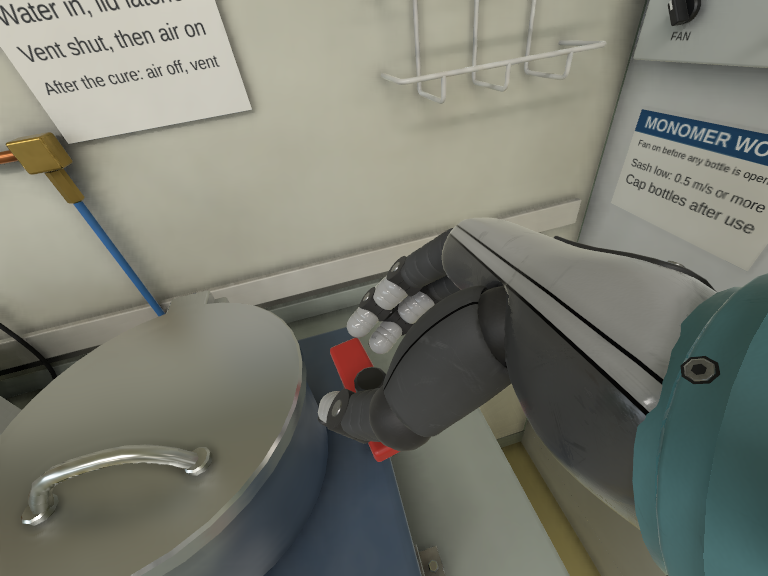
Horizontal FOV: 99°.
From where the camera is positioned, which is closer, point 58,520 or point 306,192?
point 58,520

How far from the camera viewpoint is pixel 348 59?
0.402 meters

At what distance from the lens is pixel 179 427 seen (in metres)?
0.226

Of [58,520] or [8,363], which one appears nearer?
[58,520]

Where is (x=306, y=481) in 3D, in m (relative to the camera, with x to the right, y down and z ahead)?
(-0.063, 0.156, 0.265)

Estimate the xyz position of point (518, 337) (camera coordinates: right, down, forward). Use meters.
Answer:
(0.029, 0.011, 0.071)

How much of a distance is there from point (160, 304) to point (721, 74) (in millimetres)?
811

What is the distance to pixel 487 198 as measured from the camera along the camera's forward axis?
57.0 centimetres

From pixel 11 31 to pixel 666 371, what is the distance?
0.549m

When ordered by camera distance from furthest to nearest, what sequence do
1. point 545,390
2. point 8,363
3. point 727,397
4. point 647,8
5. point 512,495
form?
1. point 8,363
2. point 647,8
3. point 512,495
4. point 545,390
5. point 727,397

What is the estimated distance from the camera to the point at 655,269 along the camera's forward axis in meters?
0.063

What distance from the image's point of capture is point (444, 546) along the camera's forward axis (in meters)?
0.322

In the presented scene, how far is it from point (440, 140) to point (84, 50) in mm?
421

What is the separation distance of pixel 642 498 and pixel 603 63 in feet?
2.071

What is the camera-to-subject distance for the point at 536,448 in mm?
1121

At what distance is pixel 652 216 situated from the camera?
20.16 inches

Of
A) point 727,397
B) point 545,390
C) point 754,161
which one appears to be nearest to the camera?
point 727,397

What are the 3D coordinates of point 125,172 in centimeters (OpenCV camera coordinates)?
(-32.6, -14.6, 41.4)

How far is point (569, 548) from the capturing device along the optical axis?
98.2 cm

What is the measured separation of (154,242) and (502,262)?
53.2 cm

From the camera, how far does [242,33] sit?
1.195ft

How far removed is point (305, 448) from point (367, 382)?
13.1 centimetres

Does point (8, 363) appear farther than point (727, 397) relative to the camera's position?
Yes
